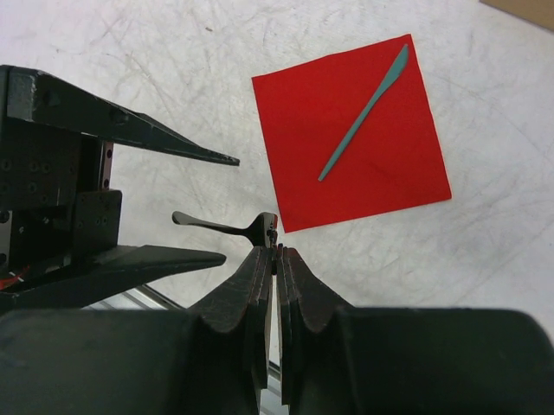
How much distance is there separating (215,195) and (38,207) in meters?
0.29

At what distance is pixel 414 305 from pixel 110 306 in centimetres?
40.3

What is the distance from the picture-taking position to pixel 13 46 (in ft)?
1.67

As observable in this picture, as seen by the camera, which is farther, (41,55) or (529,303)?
(41,55)

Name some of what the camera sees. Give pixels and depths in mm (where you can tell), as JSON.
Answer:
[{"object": "napkin", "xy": [312, 117], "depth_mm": 421}, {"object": "dark fork", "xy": [217, 226]}]

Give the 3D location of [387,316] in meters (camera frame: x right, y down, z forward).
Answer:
(0.011, 0.011, 0.033)

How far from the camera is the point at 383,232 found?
1.330 ft

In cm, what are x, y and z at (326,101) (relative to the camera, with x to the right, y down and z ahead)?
(6.3, -12.8, 41.7)

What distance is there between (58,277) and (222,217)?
11.12 inches

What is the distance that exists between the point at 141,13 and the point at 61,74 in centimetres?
14.9

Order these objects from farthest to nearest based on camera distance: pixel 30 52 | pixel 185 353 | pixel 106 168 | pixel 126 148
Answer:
1. pixel 30 52
2. pixel 126 148
3. pixel 106 168
4. pixel 185 353

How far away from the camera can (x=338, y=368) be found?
0.128ft

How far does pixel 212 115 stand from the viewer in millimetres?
447

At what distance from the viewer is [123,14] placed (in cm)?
47.4

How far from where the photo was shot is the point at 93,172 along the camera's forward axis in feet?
0.70

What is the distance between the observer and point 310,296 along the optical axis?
0.286ft

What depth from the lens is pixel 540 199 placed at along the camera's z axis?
374mm
